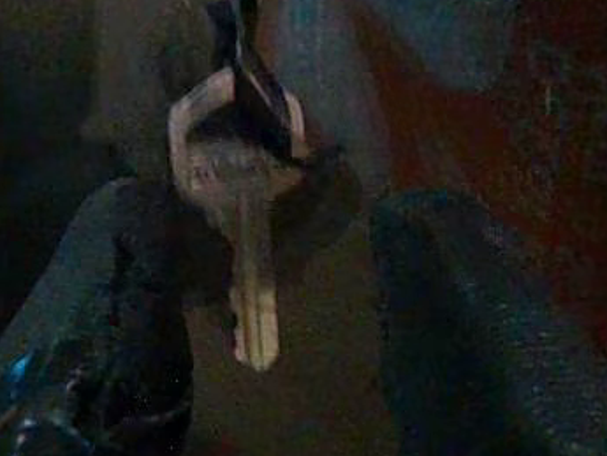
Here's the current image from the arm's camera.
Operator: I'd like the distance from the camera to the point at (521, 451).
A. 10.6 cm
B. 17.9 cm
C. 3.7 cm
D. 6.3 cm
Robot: D
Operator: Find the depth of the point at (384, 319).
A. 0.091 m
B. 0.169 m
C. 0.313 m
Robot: A
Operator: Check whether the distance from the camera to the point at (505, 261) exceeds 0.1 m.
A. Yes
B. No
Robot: B
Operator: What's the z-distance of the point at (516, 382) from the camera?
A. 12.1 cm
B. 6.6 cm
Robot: B
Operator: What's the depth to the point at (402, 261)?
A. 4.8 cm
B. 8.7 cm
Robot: B
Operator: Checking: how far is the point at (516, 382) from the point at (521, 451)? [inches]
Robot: 0.2 in
